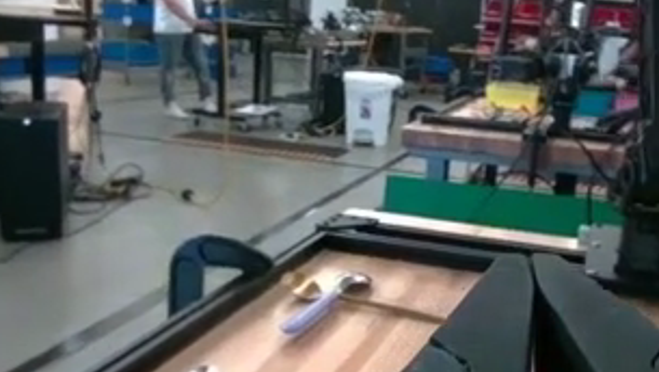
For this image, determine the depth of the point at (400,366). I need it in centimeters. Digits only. 56.3
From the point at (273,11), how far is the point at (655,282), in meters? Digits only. 5.290
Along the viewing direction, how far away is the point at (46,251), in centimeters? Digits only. 343.4
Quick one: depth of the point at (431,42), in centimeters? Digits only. 558.5
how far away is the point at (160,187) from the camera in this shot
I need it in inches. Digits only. 178.0
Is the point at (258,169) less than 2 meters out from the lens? Nope
